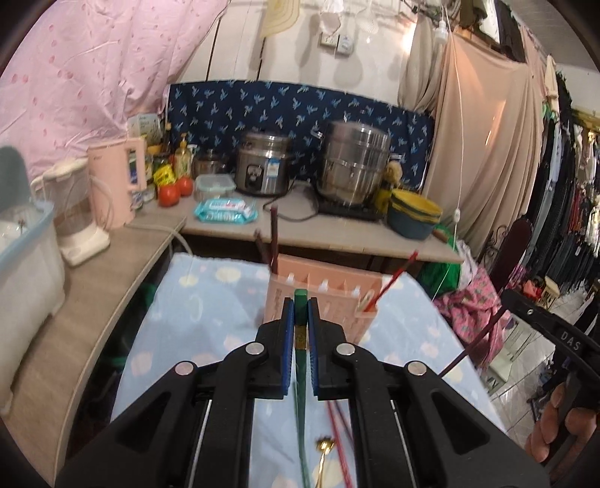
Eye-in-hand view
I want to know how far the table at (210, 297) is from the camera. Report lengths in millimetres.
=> Along the camera's viewing axis, the table at (210, 297) is 441 millimetres out.
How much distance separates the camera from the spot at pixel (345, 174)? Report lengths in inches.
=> The camera is separated from the spot at pixel (345, 174) by 32.4 inches.
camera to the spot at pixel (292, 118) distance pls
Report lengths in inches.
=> From the lens, the spot at pixel (292, 118) is about 40.3 inches away.
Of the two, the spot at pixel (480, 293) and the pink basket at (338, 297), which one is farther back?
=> Between the pink basket at (338, 297) and the spot at pixel (480, 293), the one that lies farther from the camera is the spot at pixel (480, 293).
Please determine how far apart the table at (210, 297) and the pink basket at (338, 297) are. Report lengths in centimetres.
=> The distance from the table at (210, 297) to the pink basket at (338, 297) is 26.8 centimetres.
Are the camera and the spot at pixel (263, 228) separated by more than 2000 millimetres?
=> nope
